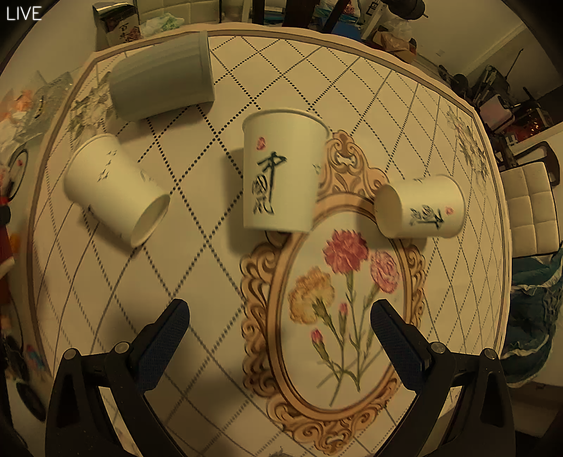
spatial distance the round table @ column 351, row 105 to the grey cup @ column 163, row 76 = 9 inches
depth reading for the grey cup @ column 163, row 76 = 5 inches
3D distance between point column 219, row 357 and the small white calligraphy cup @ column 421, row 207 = 9 inches
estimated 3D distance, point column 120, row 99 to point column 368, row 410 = 18 inches
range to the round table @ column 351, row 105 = 9 inches
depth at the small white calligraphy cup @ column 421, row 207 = 7 inches
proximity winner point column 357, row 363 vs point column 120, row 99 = point column 120, row 99
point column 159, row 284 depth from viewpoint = 7 inches
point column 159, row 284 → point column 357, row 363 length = 9 inches
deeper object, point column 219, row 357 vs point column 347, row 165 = point column 347, row 165
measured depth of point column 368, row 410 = 8 inches
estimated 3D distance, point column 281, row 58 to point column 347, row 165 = 7 inches
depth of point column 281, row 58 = 9 inches
